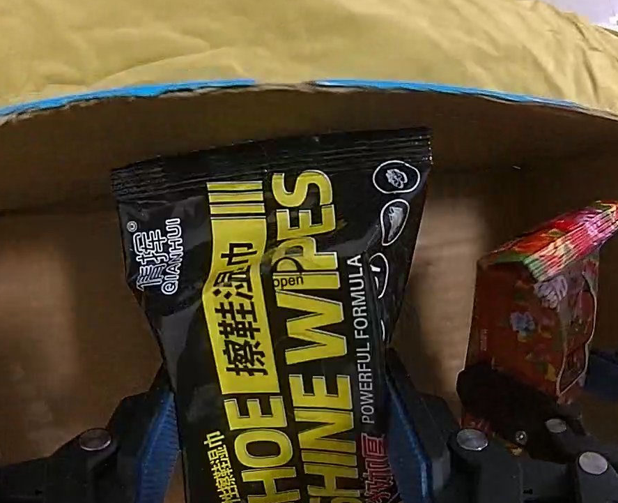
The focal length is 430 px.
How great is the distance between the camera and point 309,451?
0.12 meters

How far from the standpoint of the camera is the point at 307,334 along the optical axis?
4.36 inches

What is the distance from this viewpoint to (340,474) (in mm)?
116

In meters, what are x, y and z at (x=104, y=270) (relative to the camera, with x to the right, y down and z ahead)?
(-0.087, 0.009, 0.168)

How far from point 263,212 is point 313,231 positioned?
14mm

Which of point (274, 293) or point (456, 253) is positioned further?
point (456, 253)

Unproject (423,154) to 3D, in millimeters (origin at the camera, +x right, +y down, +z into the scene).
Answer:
(31, -26, 110)

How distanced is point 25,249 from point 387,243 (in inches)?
5.90

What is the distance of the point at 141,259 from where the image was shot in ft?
0.34

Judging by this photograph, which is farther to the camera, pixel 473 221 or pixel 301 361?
pixel 473 221

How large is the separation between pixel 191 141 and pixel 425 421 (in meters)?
0.09

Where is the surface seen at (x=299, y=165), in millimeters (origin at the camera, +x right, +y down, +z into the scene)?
(-2, -22, 106)

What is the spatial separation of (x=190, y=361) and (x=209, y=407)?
0.01 meters

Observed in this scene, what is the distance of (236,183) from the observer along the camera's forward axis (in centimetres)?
10.4

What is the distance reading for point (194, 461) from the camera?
110 mm

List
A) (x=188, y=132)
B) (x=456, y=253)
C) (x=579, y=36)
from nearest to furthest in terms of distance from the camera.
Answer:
(x=188, y=132) → (x=456, y=253) → (x=579, y=36)

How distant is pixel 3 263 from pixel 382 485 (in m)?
0.17

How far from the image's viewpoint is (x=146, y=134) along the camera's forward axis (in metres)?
0.10

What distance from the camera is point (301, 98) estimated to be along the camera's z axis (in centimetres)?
8.8

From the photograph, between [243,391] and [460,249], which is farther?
[460,249]

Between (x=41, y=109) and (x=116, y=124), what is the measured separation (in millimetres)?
19

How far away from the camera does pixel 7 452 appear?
0.15m

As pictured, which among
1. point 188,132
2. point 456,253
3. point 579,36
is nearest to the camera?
point 188,132
